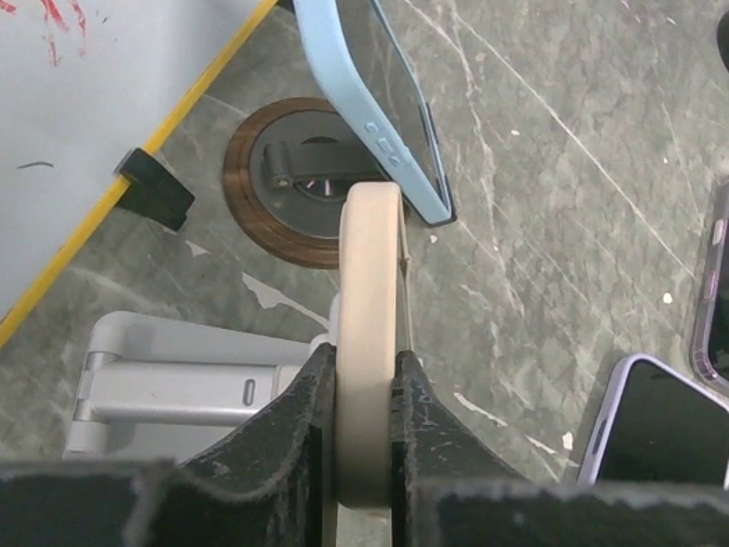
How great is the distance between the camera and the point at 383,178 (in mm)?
298

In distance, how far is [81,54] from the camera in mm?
230

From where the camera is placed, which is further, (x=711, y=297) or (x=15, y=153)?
(x=711, y=297)

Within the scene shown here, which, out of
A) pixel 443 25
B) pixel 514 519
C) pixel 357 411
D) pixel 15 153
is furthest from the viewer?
pixel 443 25

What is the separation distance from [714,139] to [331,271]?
0.291 meters

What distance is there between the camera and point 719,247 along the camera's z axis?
34.7 centimetres

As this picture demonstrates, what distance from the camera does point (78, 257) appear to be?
262 mm

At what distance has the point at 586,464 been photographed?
281 mm

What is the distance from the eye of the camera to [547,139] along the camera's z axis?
0.356 meters

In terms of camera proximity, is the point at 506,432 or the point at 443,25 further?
the point at 443,25

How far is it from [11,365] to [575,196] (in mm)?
294

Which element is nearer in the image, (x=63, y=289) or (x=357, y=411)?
(x=357, y=411)

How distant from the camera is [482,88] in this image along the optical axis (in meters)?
0.358

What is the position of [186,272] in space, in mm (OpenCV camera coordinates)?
(-79, 0, 272)

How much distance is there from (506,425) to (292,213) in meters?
0.144

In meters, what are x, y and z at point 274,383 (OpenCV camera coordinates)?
(-0.033, 0.040, 0.220)

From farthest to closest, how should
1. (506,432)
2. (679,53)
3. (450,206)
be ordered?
(679,53), (450,206), (506,432)

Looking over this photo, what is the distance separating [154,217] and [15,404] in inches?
3.62

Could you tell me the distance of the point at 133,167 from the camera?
9.61 inches

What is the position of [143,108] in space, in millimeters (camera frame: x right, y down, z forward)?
(-91, -68, 256)

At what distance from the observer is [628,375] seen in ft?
0.975

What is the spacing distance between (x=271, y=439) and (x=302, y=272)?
19.7 cm
